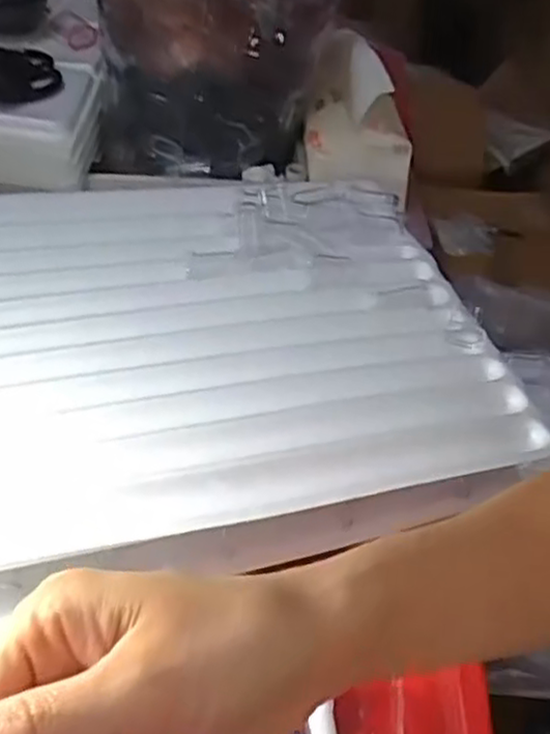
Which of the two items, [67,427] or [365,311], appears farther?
[365,311]

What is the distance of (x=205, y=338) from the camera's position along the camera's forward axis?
1.530ft

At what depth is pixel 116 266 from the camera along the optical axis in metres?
0.520

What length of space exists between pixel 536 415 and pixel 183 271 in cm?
24.6

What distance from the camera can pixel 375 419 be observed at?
16.86 inches

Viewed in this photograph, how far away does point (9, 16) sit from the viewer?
0.721m

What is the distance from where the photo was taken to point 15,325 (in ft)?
1.543

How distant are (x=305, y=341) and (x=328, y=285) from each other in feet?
0.198

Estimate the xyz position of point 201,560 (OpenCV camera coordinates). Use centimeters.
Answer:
(-4.1, 10.7, 41.8)

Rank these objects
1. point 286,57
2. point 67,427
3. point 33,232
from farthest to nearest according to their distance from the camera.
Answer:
point 286,57, point 33,232, point 67,427

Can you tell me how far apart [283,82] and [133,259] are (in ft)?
0.732

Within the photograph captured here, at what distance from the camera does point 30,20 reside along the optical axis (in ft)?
2.412

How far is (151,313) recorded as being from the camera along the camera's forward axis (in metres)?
0.485

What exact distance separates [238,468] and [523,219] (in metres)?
1.237

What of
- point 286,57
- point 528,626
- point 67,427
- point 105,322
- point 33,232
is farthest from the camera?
point 286,57

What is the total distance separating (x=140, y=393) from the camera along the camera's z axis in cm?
42.8

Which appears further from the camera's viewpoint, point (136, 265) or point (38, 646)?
point (136, 265)

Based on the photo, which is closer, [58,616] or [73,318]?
[58,616]

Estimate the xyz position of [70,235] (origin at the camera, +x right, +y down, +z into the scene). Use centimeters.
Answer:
(-14.6, -9.4, 54.0)

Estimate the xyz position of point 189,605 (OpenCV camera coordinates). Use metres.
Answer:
(-0.024, 0.066, 0.208)

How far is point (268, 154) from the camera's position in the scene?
678 millimetres

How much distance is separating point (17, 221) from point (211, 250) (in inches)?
5.63

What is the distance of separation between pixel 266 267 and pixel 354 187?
0.132 meters
